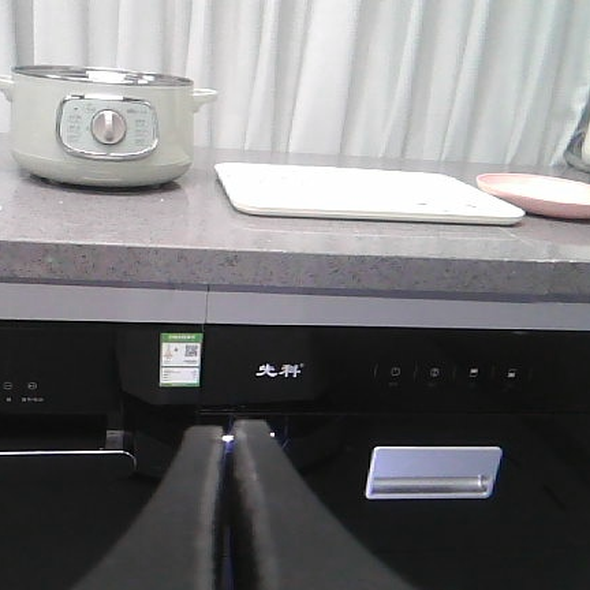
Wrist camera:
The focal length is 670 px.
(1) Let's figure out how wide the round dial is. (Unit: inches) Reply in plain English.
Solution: The width of the round dial is 1.6 in.
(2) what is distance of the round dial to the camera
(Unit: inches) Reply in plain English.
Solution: The z-distance from the camera to the round dial is 31.0 in.
